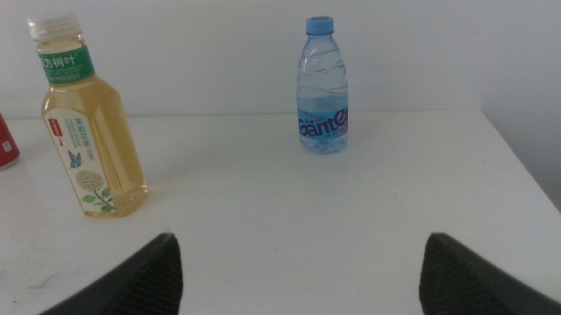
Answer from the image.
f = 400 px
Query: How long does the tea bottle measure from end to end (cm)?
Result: About 20.2 centimetres
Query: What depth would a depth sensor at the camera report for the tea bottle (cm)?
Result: About 36.9 centimetres
